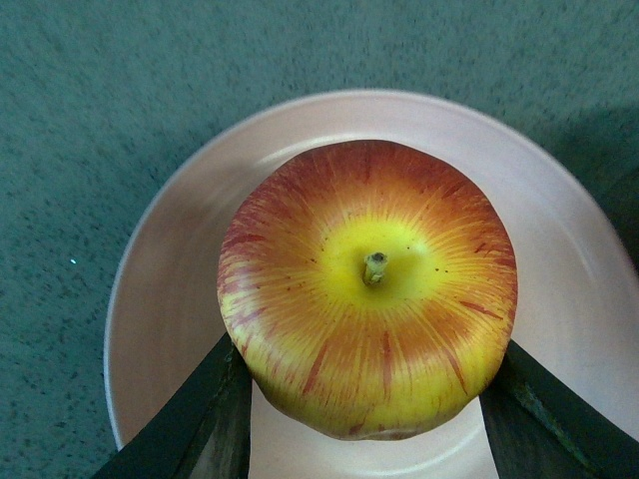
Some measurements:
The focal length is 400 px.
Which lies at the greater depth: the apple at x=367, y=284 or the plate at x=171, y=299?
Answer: the plate
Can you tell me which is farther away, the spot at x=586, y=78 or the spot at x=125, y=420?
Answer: the spot at x=586, y=78
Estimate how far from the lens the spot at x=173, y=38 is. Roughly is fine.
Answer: 0.24 m
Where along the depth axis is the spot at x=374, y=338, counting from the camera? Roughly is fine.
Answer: 0.07 m
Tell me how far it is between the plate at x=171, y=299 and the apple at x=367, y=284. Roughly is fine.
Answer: 0.11 m
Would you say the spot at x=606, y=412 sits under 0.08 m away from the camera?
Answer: nope
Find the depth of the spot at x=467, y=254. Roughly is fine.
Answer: 0.08 m
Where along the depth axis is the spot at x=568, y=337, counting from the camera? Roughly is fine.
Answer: 0.16 m
